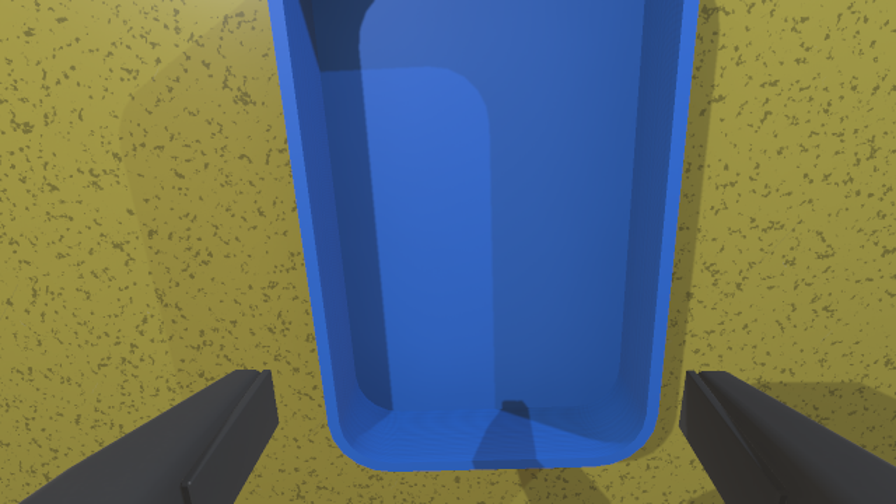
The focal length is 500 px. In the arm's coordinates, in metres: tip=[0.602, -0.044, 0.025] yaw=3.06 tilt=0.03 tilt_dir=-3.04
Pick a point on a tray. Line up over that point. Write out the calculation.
Tray: at (487, 220)
Where the gripper would land: (465, 235)
Gap right in the picture ≈ 0.010 m
Gap up in the picture ≈ 0.006 m
Picture right, in the arm's axes = (cos(yaw), sin(yaw)) = (cos(3.06), sin(3.06)) = (-0.997, 0.082)
Picture up, in the arm's axes = (-sin(yaw), cos(yaw)) = (-0.082, -0.997)
Move = gap right × picture right + gap up × picture up = 0.010 × (-0.997, 0.082) + 0.006 × (-0.082, -0.997) = (-0.010, -0.005) m
Goal = tip + move = (0.602, -0.044) + (-0.010, -0.005) = (0.592, -0.049) m
Distance to move = √((-0.010)² + (-0.005)²) = 0.011 m
Lined up to begin with (within 0.02 m)? 0.011 < 0.02, so yes
